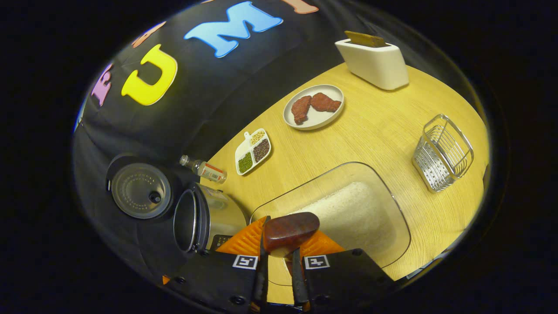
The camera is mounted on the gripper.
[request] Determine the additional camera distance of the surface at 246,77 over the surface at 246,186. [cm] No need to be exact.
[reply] around 8 cm
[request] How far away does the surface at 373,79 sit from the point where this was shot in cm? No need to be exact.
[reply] around 26 cm
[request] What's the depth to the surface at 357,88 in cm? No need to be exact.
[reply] around 33 cm
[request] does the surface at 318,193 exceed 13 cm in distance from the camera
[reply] yes
